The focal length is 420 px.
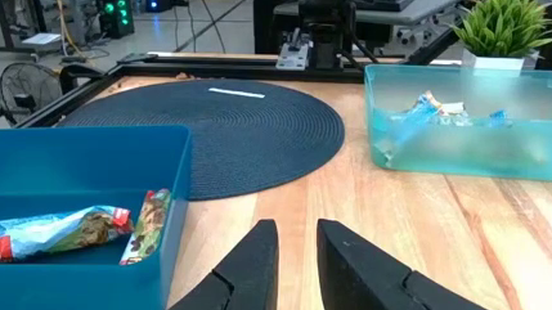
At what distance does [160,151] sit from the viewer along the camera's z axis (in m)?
0.38

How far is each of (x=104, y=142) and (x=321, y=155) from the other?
0.24m

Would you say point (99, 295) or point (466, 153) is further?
point (466, 153)

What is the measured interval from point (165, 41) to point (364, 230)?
4.48m

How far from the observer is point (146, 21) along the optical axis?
17.626 feet

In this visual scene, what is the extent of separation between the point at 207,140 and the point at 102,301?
295 mm

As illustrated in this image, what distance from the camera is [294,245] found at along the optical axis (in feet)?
1.14

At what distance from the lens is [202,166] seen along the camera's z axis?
1.493ft

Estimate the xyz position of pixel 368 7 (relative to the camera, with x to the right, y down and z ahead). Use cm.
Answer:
(22.6, -36.4, 103.6)

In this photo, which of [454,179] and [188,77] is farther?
[188,77]

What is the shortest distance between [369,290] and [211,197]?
344 mm

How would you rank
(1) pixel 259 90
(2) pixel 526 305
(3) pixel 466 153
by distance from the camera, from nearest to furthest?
(2) pixel 526 305, (3) pixel 466 153, (1) pixel 259 90

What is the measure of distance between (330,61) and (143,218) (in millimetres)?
489

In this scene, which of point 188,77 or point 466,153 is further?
point 188,77

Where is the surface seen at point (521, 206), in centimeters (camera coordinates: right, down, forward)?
(22.9, 4.8, 39.7)

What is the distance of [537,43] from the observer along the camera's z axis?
2.003ft

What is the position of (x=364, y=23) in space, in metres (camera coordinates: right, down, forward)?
(0.215, -0.319, 1.025)

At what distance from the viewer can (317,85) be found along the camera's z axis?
0.71 meters

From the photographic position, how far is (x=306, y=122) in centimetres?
56.4

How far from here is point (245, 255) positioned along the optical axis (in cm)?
8.2

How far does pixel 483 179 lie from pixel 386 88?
0.668 feet

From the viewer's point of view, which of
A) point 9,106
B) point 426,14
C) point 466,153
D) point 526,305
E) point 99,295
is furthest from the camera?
point 9,106

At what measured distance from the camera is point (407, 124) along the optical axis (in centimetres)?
43.0
